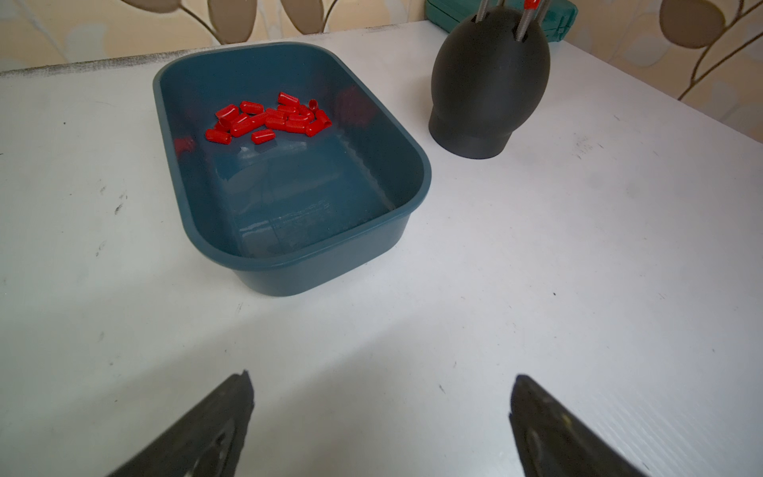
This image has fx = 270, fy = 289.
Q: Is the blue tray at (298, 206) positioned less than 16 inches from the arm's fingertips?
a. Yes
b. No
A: a
